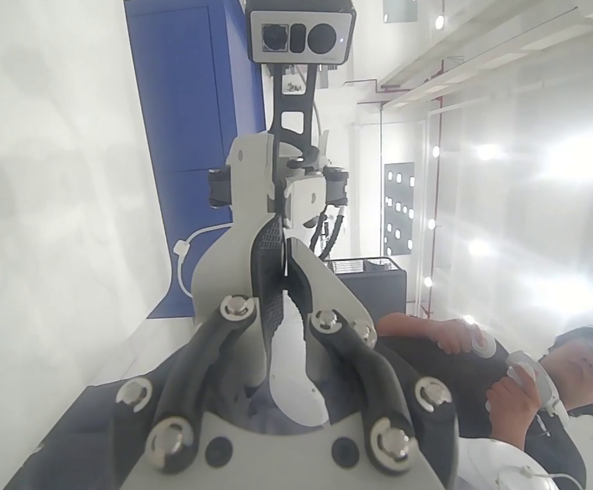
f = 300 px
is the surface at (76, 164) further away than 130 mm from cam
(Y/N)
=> Y
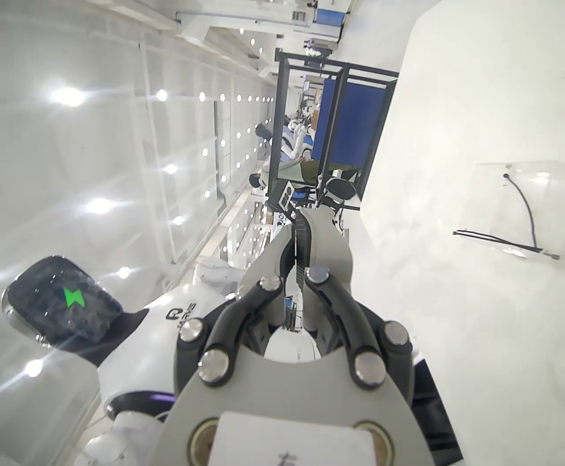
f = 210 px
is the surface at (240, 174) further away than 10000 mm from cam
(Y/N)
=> N
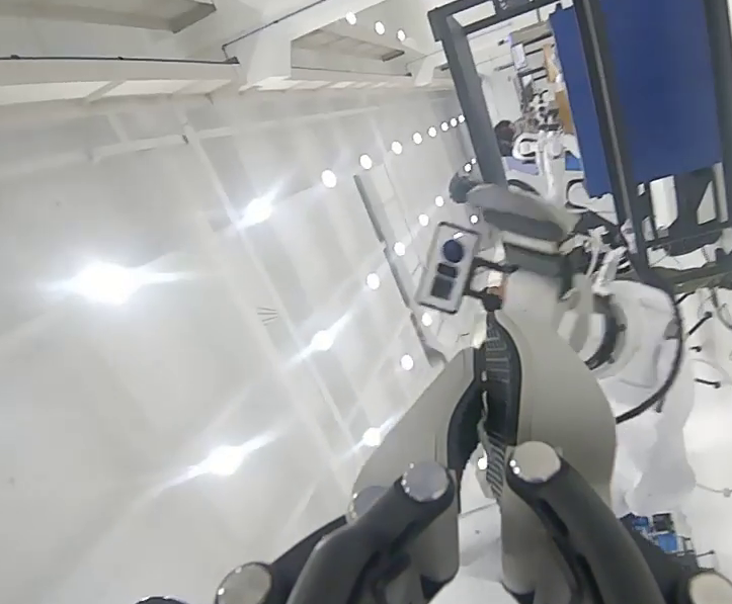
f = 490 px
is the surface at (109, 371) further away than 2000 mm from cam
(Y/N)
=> Y
